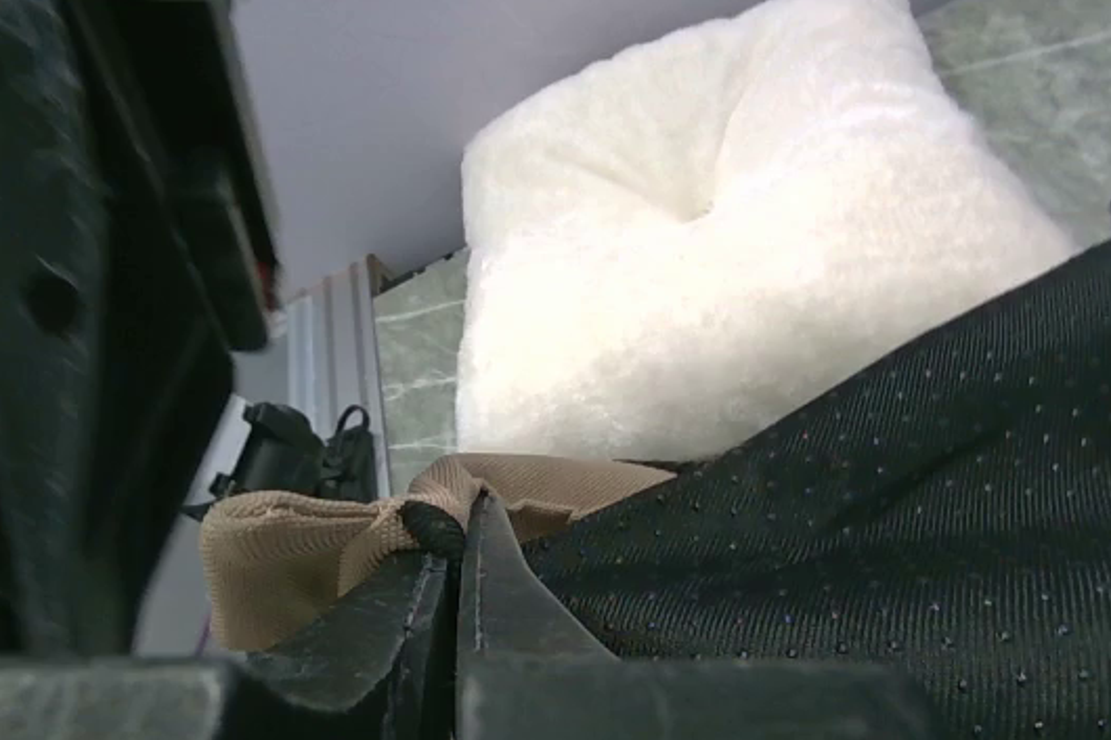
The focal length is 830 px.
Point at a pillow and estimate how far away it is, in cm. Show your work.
Position in the image: (720, 219)
Opposite edges: (459, 368), (947, 94)
Apparent size = √((947 - 459)² + (368 - 94)²) = 560 px
Real size ≈ 32.5 cm
Distance = focal length × real size / apparent size = 830 × 32.5 / 560 = 48.2 cm
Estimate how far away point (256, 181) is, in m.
0.15
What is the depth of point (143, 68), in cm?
12.6
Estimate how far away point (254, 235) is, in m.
0.16
